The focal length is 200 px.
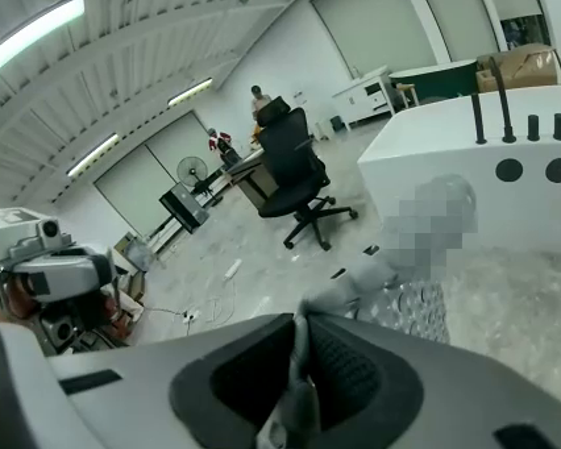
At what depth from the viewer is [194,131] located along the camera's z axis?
5.422 m

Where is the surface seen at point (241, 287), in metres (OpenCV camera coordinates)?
(-0.357, 0.574, 1.771)

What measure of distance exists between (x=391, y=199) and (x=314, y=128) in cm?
369.4

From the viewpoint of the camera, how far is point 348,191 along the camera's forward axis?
192.3 centimetres

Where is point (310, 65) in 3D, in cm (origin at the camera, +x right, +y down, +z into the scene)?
(54.1, -325.2, 337.0)

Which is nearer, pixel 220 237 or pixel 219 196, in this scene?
pixel 220 237

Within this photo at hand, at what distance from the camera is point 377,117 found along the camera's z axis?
3.288 m

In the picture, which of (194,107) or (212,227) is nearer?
(212,227)

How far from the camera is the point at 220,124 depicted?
573.5 cm

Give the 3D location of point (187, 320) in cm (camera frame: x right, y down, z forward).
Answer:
(-96.3, 98.1, 186.8)

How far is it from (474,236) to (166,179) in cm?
628.7

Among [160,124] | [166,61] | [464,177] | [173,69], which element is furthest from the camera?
[160,124]

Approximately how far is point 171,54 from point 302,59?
2.496 metres

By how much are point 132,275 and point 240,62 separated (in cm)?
617.6

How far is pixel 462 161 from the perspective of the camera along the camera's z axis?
57.3cm

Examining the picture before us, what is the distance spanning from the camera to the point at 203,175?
515.1 centimetres

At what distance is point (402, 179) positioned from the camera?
84.7 cm

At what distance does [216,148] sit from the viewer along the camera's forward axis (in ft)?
16.152

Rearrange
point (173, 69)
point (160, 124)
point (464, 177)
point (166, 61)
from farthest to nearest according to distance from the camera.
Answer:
point (160, 124) → point (173, 69) → point (166, 61) → point (464, 177)

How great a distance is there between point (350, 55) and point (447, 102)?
303.0cm

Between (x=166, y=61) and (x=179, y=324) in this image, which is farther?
(x=166, y=61)

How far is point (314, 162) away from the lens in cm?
144.4

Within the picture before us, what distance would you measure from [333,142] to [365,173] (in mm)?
2888
